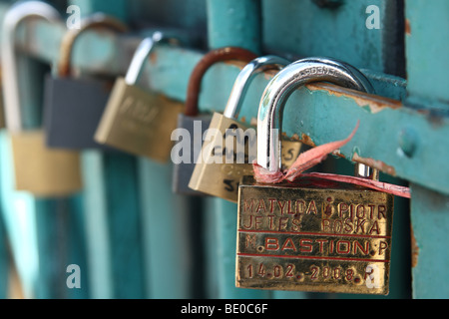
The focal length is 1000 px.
Need the blurred padlock near (197, 119)'s length.
A: 515 mm B: 258 mm C: 65 mm D: 129 mm
C: 65 mm
I need the width of the red ribbon near (316, 159). Roughly is fine.
12 mm
How long is the padlock near (309, 209) at its longest point?
A: 131 mm B: 79 mm
B: 79 mm
Does the padlock near (309, 209) measure wider than 98 mm across?
A: Yes B: No
B: No
